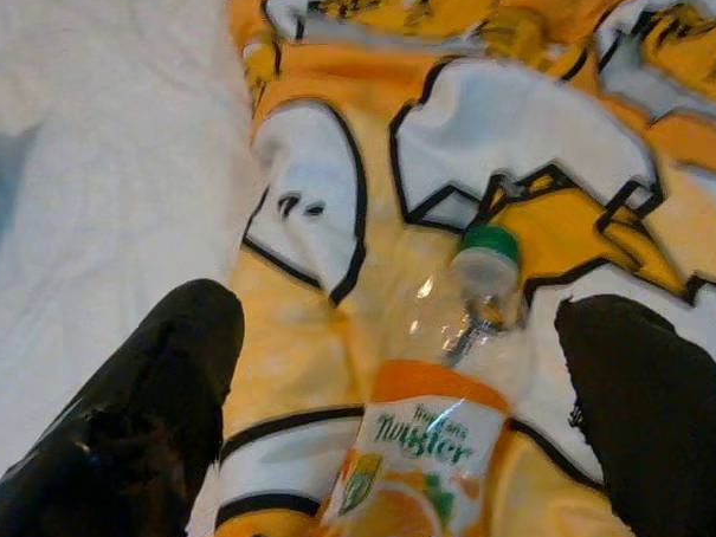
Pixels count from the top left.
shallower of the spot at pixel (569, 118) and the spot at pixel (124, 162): The spot at pixel (569, 118).
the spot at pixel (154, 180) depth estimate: 34.9 centimeters.
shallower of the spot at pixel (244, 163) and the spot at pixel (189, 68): The spot at pixel (244, 163).
